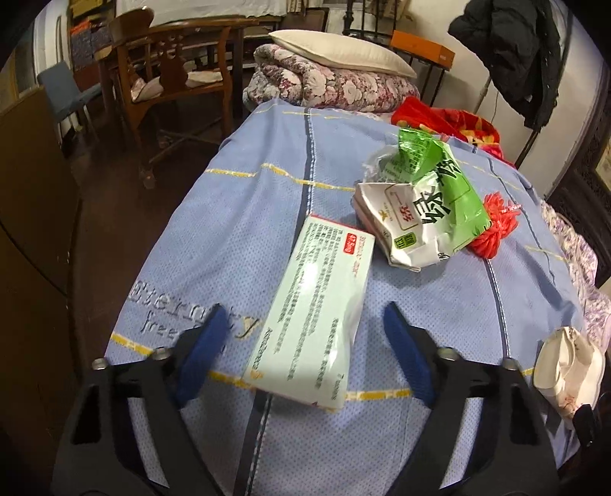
Locate the blue blanket with one point.
(229, 229)
The pale box near (317, 317) and the spot at pixel (449, 114): distance? Use centimeters. Just the number.
106.2
